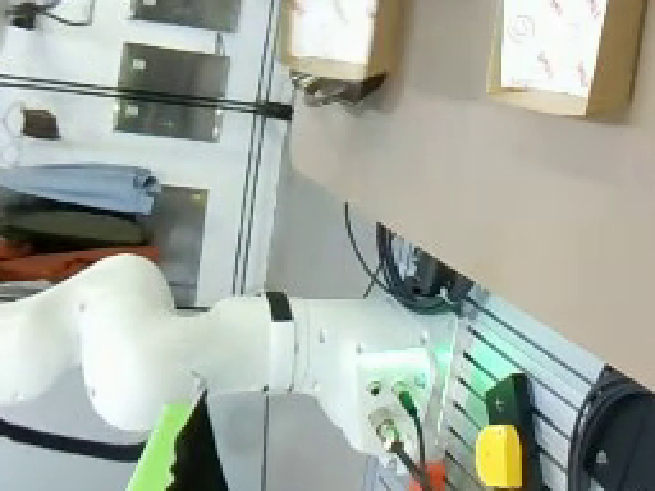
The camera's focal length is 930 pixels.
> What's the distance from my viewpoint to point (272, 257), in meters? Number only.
4.34
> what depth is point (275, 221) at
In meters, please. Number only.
4.32
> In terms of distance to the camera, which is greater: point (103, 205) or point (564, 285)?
point (103, 205)
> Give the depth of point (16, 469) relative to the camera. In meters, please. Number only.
4.09
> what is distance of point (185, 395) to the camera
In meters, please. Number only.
0.96
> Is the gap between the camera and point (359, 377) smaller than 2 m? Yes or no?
yes
